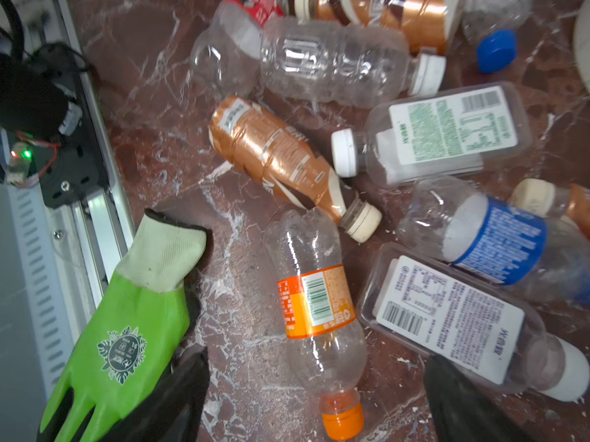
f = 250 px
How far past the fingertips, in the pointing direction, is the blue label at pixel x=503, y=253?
Approximately 8.2 centimeters.
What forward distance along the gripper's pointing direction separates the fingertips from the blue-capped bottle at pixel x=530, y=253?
Approximately 7.8 centimeters.
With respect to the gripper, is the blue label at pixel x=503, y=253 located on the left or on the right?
Right.
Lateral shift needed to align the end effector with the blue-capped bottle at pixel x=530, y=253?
14.9 centimeters to the right.
